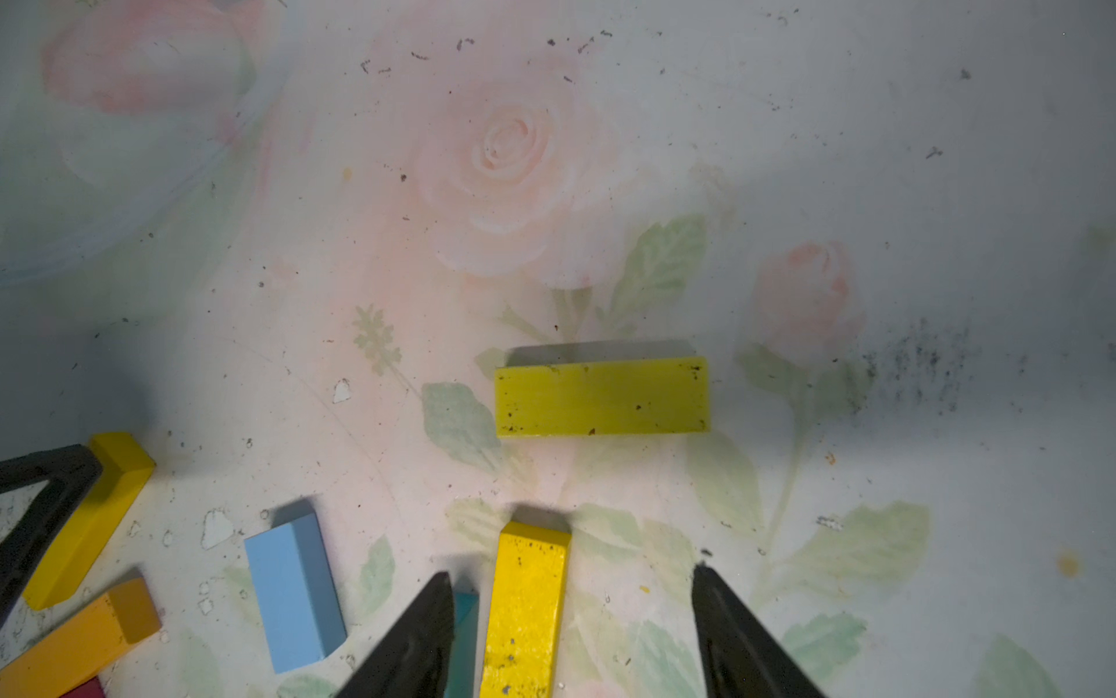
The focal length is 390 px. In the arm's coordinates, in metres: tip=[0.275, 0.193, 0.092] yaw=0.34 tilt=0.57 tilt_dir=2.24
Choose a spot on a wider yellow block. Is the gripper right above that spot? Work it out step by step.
Wider yellow block: pixel (648, 396)
Where the gripper would land: (599, 494)
Offset right in the image ≈ 0.022 m
Offset up in the image ≈ 0.041 m
Image right, in the arm's axes = (cos(yaw), sin(yaw)) = (cos(0.34), sin(0.34)) = (0.943, 0.333)
Image up, in the arm's axes = (-sin(yaw), cos(yaw)) = (-0.333, 0.943)
Move = offset right × image right + offset up × image up = 0.022 × (0.943, 0.333) + 0.041 × (-0.333, 0.943) = (0.007, 0.046) m
New position = tip + move = (0.275, 0.193) + (0.007, 0.046) = (0.282, 0.239) m
Distance to move = √(0.007² + 0.046²) = 0.047 m
Lined up (within 0.02 m)? 0.047 ≥ 0.02, so no
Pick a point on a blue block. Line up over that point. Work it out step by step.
Blue block: pixel (296, 594)
Where the gripper would land: (599, 494)
Offset right in the image ≈ -0.141 m
Offset up in the image ≈ -0.048 m
Image right, in the arm's axes = (cos(yaw), sin(yaw)) = (cos(0.34), sin(0.34)) = (0.943, 0.333)
Image up, in the arm's axes = (-sin(yaw), cos(yaw)) = (-0.333, 0.943)
Move = offset right × image right + offset up × image up = -0.141 × (0.943, 0.333) + (-0.048) × (-0.333, 0.943) = (-0.117, -0.092) m
New position = tip + move = (0.275, 0.193) + (-0.117, -0.092) = (0.158, 0.101) m
Distance to move = √((-0.117)² + (-0.092)²) = 0.149 m
Lined up already (within 0.02 m)? 0.149 ≥ 0.02, so no
